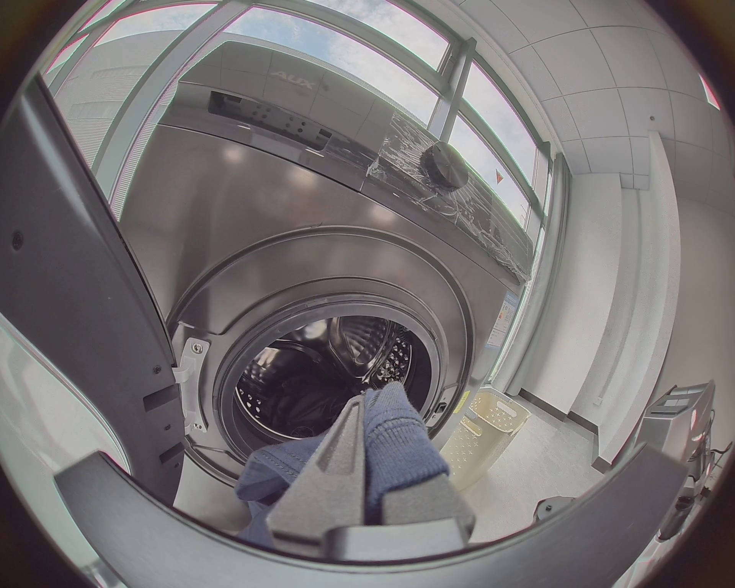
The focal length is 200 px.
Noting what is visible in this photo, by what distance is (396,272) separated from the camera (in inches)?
8.59

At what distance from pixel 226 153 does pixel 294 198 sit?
7.3 centimetres

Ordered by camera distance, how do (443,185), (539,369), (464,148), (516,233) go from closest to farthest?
(443,185)
(516,233)
(464,148)
(539,369)

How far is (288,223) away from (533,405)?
261.1 centimetres

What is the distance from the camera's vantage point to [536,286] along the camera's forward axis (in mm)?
1628

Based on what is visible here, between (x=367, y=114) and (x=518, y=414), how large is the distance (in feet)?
3.614

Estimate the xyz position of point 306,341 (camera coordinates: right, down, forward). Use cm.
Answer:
(-15.5, 12.6, 49.4)

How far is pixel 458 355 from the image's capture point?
11.79 inches

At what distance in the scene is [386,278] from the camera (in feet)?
0.710

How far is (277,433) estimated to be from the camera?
28.0cm

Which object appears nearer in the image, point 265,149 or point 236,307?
point 265,149

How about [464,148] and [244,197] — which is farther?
[464,148]

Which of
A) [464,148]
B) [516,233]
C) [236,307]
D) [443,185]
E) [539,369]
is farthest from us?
[539,369]

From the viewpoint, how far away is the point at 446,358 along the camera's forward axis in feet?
0.953

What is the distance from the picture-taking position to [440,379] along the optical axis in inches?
11.55

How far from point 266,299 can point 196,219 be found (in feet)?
0.310

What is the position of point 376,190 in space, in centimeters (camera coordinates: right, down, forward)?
(0.9, -9.7, 17.7)

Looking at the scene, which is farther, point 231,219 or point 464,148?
point 464,148

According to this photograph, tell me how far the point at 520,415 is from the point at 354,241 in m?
1.011

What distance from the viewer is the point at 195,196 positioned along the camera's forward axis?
12.2 centimetres

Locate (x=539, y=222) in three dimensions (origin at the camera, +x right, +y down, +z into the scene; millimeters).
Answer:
(1823, -738, 1611)

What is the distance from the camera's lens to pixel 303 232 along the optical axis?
0.168 meters

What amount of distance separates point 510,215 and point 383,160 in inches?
9.94
